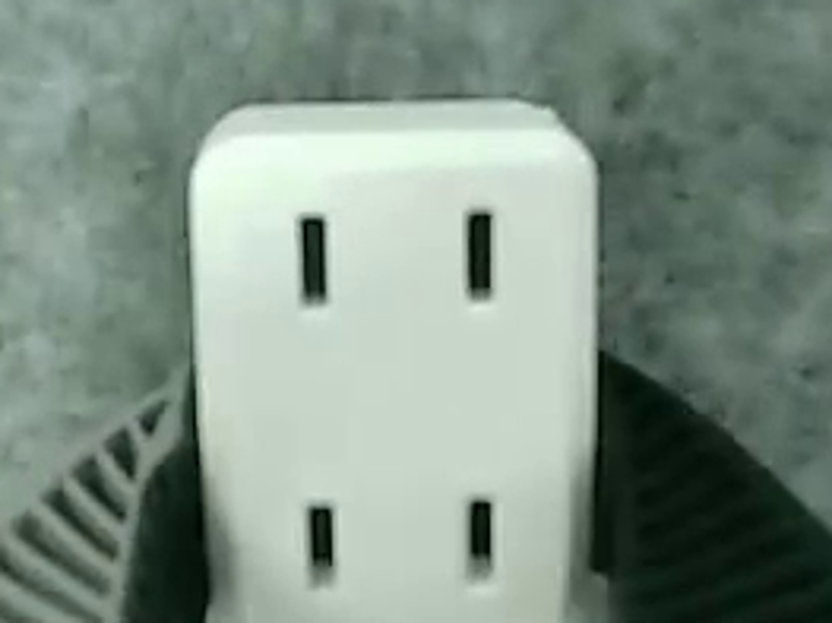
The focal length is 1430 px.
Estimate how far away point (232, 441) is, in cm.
9.8
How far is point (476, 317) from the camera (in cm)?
9.5
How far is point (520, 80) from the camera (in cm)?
10.7
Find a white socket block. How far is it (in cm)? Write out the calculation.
Position in the image: (393, 254)
Endpoints: (204, 449), (593, 449)
Apparent size = 593 - 204 = 389 px
Actual size ~ 2.7 cm
Distance from the camera = focal length * actual size / apparent size = 1430 * 2.7 / 389 = 9.9 cm
